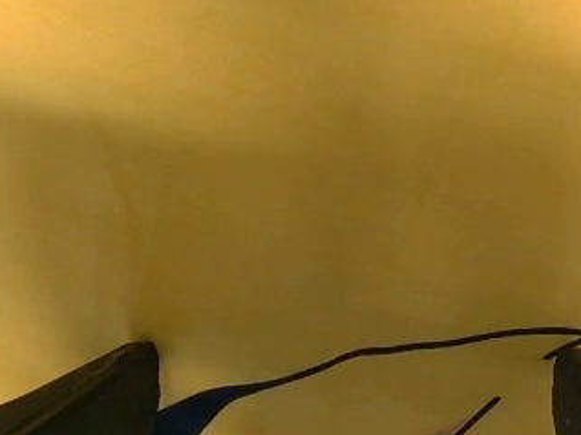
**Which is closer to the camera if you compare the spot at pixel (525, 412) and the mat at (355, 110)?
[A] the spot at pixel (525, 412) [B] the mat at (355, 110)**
B

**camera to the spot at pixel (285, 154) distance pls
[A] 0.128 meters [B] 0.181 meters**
A

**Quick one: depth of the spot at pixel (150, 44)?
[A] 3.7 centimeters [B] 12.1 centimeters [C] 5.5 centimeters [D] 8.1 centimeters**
B

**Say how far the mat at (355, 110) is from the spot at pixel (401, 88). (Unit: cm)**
0.9 centimeters

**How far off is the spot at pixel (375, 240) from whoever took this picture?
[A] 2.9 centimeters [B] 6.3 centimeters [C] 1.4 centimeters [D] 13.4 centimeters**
D

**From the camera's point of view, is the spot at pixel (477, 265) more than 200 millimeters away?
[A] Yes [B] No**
B

